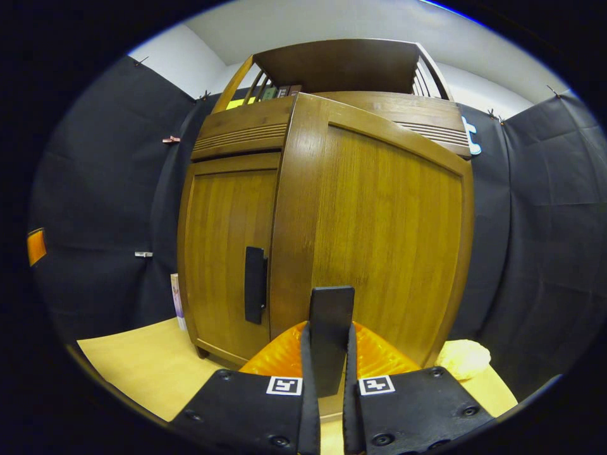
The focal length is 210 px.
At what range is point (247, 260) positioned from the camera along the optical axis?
29.8 centimetres

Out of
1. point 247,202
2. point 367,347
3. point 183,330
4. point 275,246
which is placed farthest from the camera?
point 183,330

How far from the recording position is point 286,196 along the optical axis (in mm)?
152

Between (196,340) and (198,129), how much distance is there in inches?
43.47

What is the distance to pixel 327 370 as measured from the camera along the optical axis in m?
0.116

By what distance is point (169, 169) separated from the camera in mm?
872

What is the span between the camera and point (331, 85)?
64.6cm

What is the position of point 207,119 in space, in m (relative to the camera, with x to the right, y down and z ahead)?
(-0.249, -0.305, 0.400)

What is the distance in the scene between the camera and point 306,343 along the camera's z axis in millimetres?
102

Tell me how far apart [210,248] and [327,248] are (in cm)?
28.2

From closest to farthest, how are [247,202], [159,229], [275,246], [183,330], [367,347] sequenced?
[367,347] → [275,246] → [247,202] → [183,330] → [159,229]

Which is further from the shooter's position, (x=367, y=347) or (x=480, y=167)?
(x=480, y=167)

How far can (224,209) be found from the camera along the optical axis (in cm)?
35.2

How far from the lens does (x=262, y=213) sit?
12.90 inches

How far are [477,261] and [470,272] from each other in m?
0.068

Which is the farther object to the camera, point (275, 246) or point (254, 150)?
point (254, 150)

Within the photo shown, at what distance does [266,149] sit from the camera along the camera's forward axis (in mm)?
331

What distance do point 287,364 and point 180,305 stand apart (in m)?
0.642

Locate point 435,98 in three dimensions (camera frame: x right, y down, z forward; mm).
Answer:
(232, -279, 242)

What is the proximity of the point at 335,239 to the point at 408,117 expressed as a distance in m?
0.278

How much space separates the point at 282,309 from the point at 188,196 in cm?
35.6

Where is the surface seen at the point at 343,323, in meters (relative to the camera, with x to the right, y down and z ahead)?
(0.025, 0.073, 0.119)

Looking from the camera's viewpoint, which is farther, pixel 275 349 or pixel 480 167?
pixel 480 167
